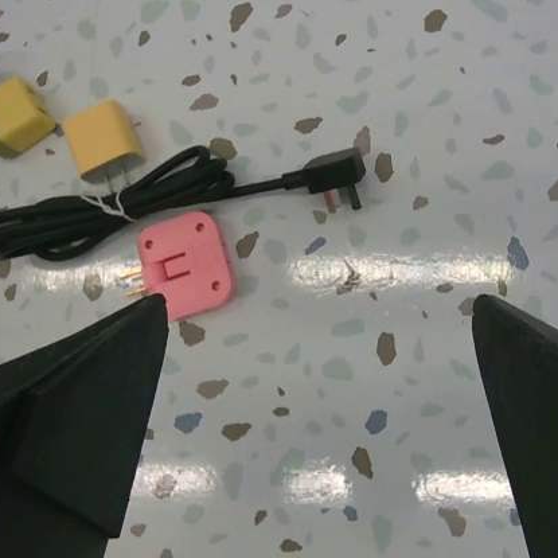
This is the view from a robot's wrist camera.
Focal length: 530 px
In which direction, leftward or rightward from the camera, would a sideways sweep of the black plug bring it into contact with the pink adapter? leftward
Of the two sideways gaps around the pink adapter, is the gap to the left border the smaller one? yes
